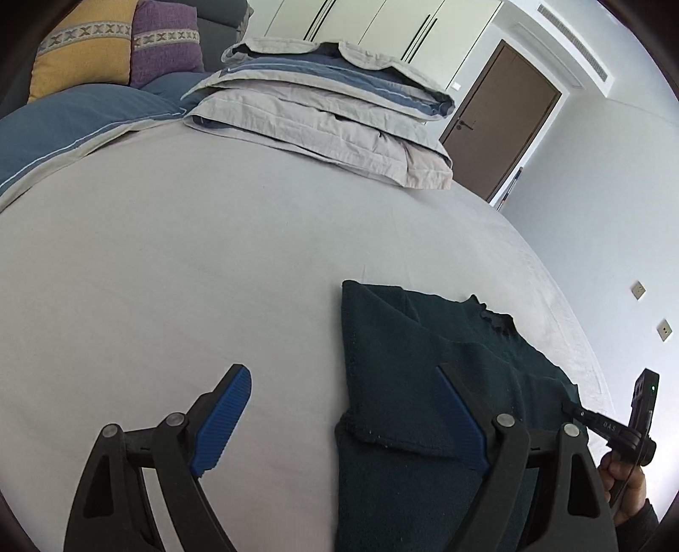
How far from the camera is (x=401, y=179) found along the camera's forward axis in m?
0.601

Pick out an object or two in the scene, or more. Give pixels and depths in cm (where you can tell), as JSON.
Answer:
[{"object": "blue pillow", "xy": [63, 123]}, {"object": "purple cushion", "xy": [166, 43]}, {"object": "yellow cushion", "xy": [80, 55]}, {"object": "brown door", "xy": [504, 114], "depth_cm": 183.8}]

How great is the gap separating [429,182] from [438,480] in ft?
2.090

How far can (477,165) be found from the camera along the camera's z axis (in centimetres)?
226.6

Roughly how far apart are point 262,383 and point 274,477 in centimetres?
7.0

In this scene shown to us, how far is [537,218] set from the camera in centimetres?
181.8

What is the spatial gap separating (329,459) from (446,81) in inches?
118.21

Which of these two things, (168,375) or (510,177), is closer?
(168,375)

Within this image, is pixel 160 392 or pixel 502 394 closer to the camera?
pixel 160 392

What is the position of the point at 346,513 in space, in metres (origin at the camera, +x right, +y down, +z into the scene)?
(0.005, 0.146, 0.128)

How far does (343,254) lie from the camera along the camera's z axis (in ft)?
1.084

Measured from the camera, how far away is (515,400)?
24.5cm

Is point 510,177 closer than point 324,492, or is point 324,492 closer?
point 324,492

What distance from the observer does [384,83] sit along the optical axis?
51.8 cm

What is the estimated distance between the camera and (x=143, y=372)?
13.9cm

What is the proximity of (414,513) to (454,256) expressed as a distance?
1.508 feet

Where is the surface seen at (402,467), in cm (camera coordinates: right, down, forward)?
(4.6, 12.8, 15.9)

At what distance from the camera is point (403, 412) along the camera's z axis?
0.191m
